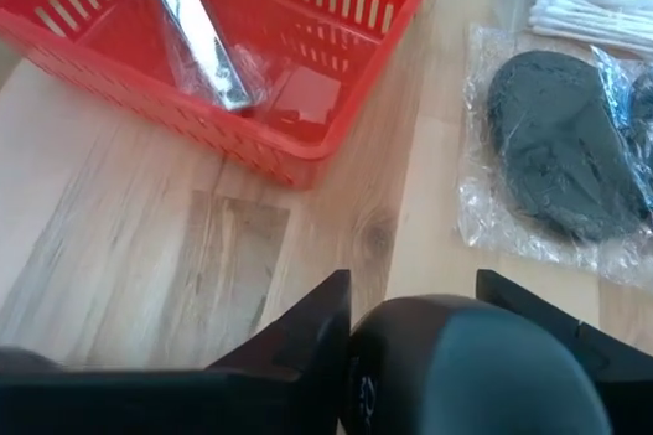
Operator: Looking through the wrist camera, on which side of the gripper would you find the dark grey round disc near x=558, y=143: left or right?
Robot: right
Operator: Suppose someone nudged the dark grey round disc farther from the gripper. In the camera's view, would it shift right or left?
Robot: right
